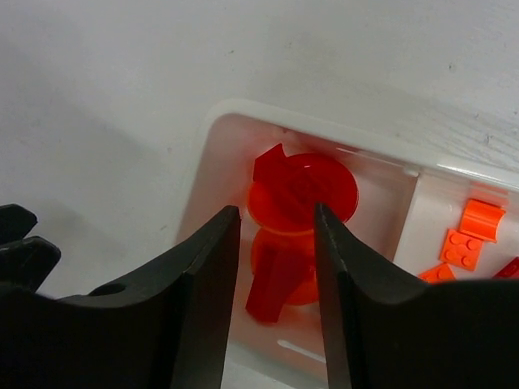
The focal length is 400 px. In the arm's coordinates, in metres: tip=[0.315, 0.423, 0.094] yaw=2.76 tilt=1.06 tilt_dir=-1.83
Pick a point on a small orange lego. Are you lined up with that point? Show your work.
Small orange lego: pixel (462, 249)
Going straight down, the gripper lands at: (293, 215)
Gap right in the image ≈ 0.075 m
Gap up in the image ≈ -0.016 m
Image right, in the arm's axes = (cos(yaw), sin(yaw)) = (cos(2.76), sin(2.76)) = (-0.928, 0.372)
Image up, in the arm's axes = (-sin(yaw), cos(yaw)) = (-0.372, -0.928)
Move = gap right × image right + gap up × image up = 0.075 × (-0.928, 0.372) + (-0.016) × (-0.372, -0.928) = (-0.064, 0.043) m
New position = tip + move = (0.315, 0.423) + (-0.064, 0.043) = (0.251, 0.466) m
Distance to move = √((-0.064)² + 0.043²) = 0.077 m
Lined up (within 0.02 m)? 0.077 ≥ 0.02, so no
